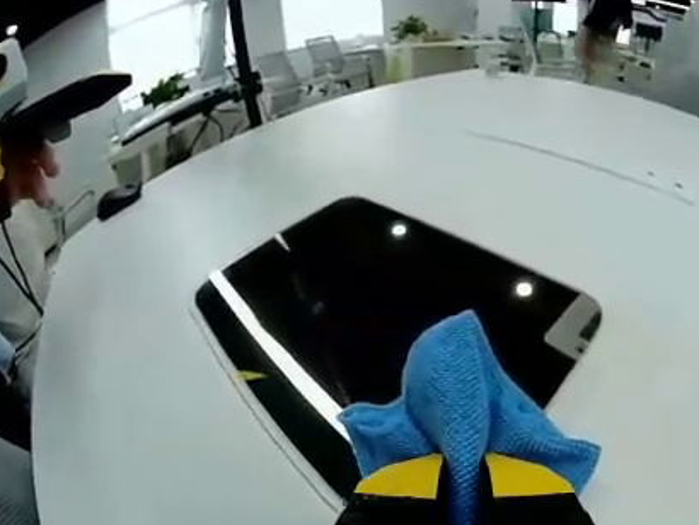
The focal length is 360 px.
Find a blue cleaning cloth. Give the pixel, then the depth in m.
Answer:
(462, 391), 0.110 m

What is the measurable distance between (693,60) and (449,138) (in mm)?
841

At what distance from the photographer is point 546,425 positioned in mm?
99

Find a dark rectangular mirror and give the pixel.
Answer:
(392, 288)

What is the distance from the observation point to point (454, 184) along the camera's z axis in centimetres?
31.0

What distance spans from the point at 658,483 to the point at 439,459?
96 mm

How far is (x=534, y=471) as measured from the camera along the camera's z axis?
0.077 meters

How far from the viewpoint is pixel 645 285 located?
0.164 meters

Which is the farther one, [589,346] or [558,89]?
[558,89]

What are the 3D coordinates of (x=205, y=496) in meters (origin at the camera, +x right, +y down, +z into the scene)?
(-0.075, 0.102, 0.131)

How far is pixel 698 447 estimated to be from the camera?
82 mm

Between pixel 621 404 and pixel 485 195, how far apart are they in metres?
0.210

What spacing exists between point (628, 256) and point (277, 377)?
0.763ft

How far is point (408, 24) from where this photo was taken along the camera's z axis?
3.441m

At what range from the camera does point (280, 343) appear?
0.193 m

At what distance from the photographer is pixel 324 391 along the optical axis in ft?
0.528

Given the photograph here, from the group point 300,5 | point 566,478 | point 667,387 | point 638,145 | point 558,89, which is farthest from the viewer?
point 300,5

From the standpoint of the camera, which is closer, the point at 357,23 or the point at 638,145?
the point at 638,145

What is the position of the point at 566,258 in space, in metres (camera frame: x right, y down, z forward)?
(0.138, -0.005, 0.200)
